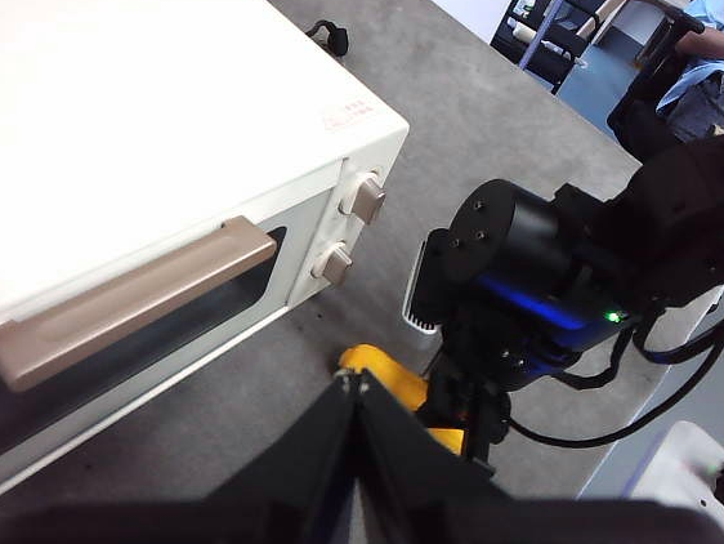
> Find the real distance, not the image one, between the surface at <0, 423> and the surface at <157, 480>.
Around 5.3 inches
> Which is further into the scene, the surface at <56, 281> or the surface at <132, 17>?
The surface at <132, 17>
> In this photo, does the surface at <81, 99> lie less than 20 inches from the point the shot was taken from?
Yep
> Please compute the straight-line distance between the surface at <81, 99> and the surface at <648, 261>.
Around 12.1 inches
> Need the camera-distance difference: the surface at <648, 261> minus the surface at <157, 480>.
Around -3.9 inches
